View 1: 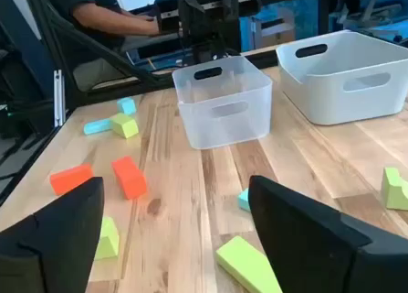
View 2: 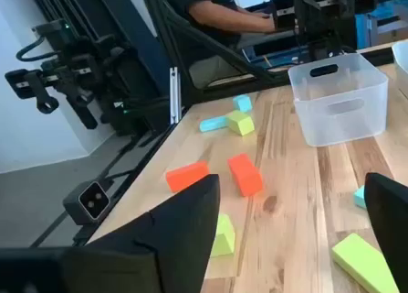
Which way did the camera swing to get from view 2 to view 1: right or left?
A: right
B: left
A
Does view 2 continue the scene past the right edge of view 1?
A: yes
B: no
B
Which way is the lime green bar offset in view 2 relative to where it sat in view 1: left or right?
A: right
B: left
A
